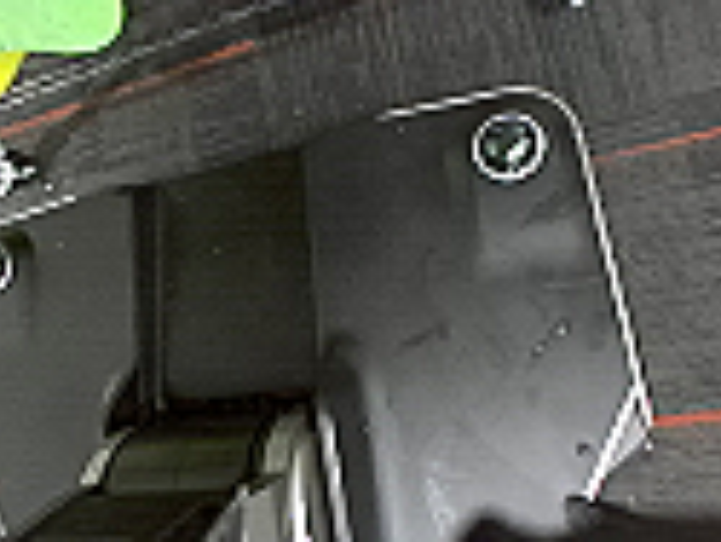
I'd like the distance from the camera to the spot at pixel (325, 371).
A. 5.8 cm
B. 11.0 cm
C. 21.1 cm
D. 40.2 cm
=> D. 40.2 cm
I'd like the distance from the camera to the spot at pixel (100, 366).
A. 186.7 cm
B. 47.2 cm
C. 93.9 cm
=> B. 47.2 cm
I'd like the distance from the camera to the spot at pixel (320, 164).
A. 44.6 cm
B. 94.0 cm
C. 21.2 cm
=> A. 44.6 cm
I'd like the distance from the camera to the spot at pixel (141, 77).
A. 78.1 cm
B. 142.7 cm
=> A. 78.1 cm
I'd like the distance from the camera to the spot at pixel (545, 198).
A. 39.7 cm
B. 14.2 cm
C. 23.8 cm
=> A. 39.7 cm
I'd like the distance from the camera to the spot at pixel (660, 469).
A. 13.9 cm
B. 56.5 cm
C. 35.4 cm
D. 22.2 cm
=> B. 56.5 cm
